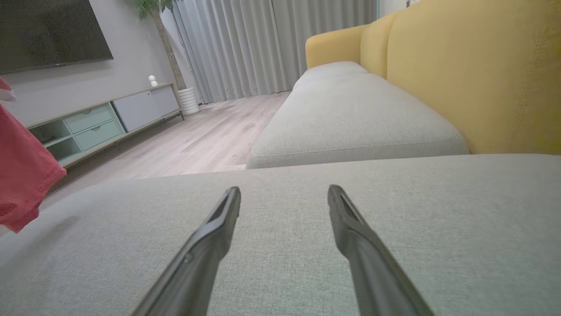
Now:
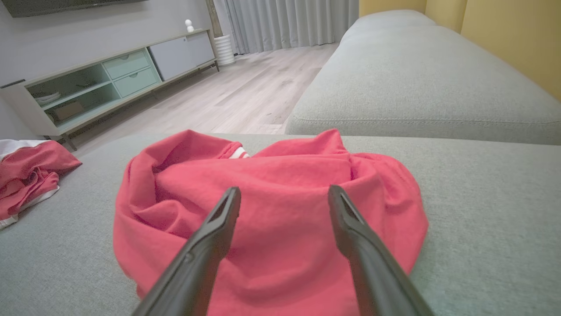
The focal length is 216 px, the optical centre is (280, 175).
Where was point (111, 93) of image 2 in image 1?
[71, 147]
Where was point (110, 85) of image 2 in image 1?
[71, 139]
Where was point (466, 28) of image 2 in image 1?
[390, 75]
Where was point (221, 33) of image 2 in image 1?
[184, 86]
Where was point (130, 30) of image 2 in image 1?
[93, 86]
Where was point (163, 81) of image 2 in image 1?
[126, 133]
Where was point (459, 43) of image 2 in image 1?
[381, 87]
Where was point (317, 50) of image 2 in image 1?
[276, 97]
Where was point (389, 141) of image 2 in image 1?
[322, 166]
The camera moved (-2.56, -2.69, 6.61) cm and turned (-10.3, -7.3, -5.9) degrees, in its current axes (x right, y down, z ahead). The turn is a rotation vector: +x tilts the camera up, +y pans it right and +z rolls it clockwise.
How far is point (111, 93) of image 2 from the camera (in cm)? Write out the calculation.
Same point in image 1: (71, 147)
Lens distortion: too large to triangulate
Depth ≈ 176.4 cm
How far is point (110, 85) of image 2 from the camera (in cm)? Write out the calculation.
Same point in image 1: (71, 139)
Lens distortion: too large to triangulate
Depth ≈ 171.7 cm
